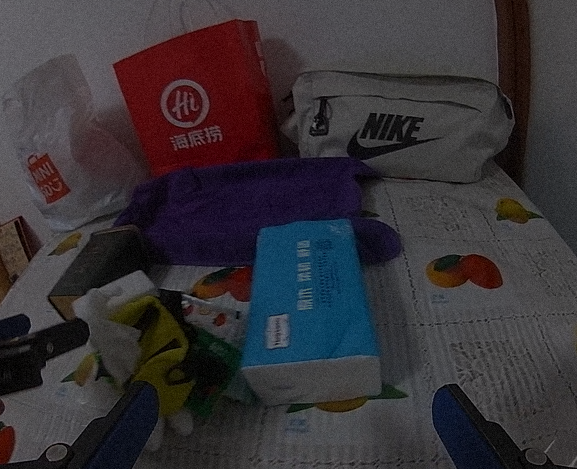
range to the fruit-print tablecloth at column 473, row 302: 26 centimetres
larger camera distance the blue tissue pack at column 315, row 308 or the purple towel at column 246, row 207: the purple towel
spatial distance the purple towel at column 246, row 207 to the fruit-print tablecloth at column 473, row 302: 32 centimetres
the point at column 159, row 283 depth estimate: 36 centimetres
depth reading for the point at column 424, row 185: 46 centimetres
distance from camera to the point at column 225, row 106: 49 centimetres
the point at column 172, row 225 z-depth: 46 centimetres
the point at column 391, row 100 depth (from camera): 44 centimetres
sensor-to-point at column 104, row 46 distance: 52 centimetres
